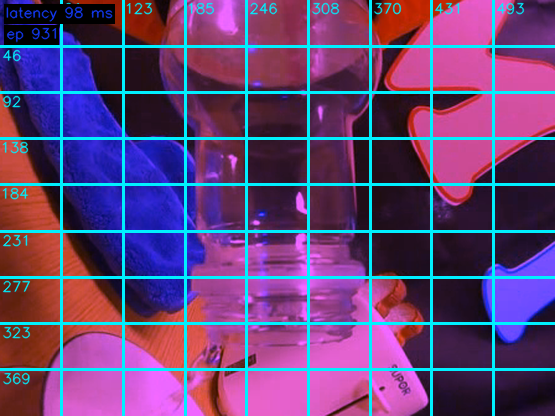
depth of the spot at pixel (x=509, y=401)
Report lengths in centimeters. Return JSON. {"result_cm": 40.5}
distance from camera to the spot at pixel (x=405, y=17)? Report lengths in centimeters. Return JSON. {"result_cm": 10.7}
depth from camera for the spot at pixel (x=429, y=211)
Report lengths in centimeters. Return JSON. {"result_cm": 46.3}
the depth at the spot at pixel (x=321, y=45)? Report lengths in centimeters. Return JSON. {"result_cm": 8.7}
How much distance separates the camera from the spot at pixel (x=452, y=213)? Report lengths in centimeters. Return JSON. {"result_cm": 46.3}
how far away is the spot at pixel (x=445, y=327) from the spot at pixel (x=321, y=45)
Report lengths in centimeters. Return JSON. {"result_cm": 49.6}
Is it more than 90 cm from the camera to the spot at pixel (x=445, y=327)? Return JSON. {"result": false}
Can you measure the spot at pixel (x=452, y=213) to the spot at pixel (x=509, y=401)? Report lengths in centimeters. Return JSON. {"result_cm": 30.6}
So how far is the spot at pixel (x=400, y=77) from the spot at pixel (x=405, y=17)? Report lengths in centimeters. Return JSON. {"result_cm": 36.9}
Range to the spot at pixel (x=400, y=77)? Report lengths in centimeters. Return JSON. {"result_cm": 44.2}
